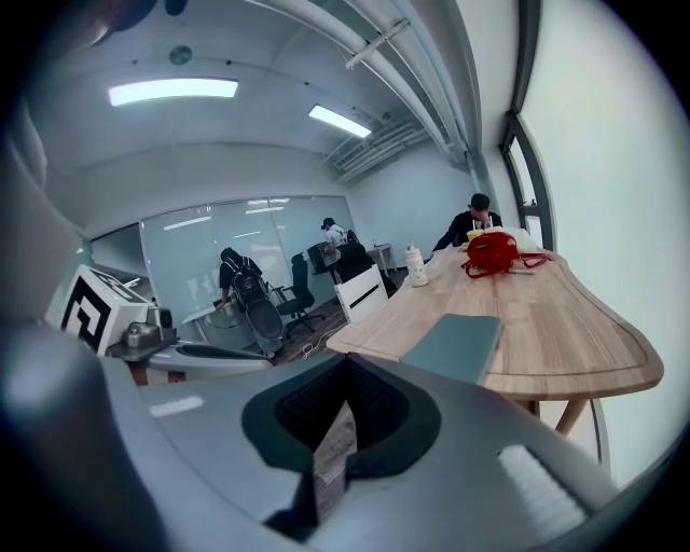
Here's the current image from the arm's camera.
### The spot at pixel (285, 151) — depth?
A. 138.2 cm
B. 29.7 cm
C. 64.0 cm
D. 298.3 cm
D. 298.3 cm

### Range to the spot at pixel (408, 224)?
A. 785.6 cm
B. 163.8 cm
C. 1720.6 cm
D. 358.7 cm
D. 358.7 cm

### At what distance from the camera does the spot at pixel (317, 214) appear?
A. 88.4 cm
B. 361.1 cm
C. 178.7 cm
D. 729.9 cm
B. 361.1 cm

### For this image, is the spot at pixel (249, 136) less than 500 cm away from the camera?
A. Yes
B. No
A. Yes

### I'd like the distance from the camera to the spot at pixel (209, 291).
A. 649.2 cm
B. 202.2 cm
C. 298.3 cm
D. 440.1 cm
B. 202.2 cm

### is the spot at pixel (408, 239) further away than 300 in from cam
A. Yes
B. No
B. No

